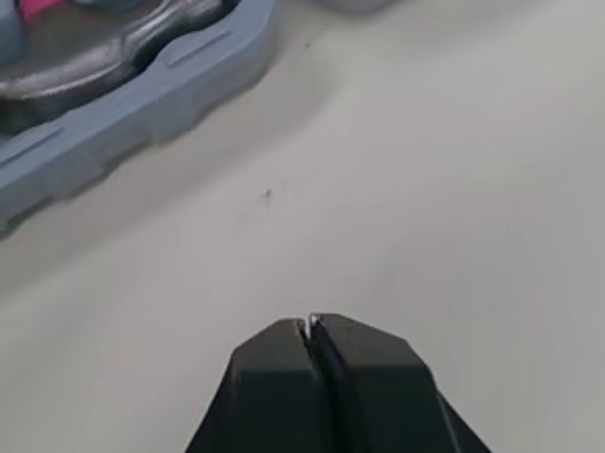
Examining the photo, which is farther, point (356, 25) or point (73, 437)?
point (356, 25)

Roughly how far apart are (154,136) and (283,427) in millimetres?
123

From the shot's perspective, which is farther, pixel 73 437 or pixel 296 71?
pixel 296 71

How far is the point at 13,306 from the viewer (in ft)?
0.565

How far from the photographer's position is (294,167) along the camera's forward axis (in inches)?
7.21

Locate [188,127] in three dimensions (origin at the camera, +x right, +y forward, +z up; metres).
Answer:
(-0.026, 0.186, 0.022)

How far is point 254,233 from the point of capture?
17.8 cm

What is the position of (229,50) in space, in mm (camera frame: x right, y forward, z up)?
(-16, 178, 38)

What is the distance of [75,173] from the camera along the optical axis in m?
0.177

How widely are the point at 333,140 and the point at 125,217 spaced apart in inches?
1.94

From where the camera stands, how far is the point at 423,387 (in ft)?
0.244

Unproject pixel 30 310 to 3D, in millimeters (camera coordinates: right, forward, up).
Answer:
(-59, 172, -18)

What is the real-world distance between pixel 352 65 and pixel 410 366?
0.126 m

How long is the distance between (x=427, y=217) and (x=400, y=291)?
1.8cm

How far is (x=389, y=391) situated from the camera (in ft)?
0.240

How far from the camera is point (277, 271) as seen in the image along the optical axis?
175 mm

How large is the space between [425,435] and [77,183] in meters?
0.129

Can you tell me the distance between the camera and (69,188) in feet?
0.587

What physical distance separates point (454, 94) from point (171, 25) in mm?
65

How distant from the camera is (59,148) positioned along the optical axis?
0.170 meters
